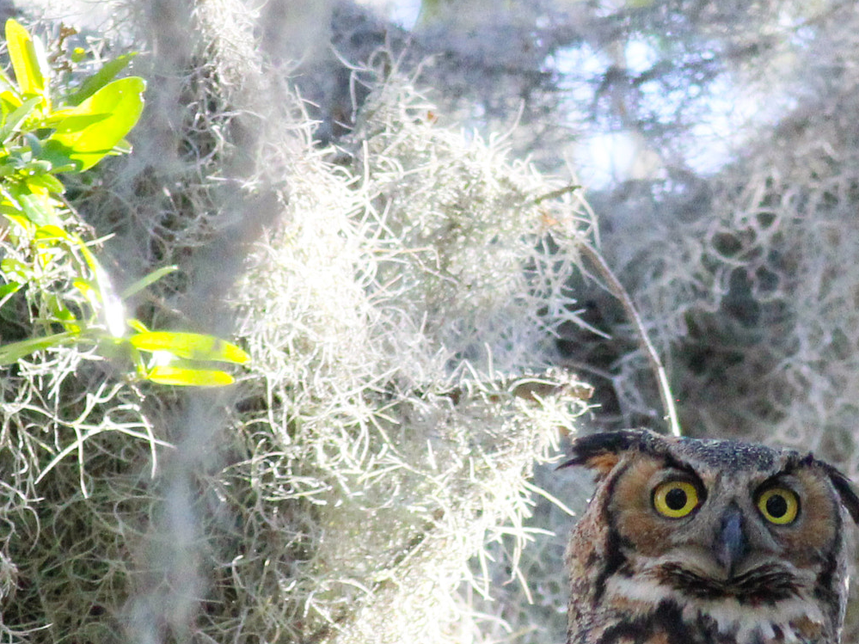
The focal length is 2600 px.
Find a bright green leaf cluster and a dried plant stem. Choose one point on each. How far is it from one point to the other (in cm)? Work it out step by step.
Bright green leaf cluster: pixel (44, 219), depth ~ 167.3 cm
Dried plant stem: pixel (639, 332), depth ~ 199.5 cm
Difference across the image ~ 38.9 cm
Depth difference = 199.5 - 167.3 = 32.2 cm
Straight-line distance = sqrt(difference across the image**2 + depth difference**2) = sqrt(38.9**2 + 32.2**2) = 50.5 cm
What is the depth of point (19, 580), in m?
1.800
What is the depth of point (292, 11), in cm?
197.4
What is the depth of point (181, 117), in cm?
186.4
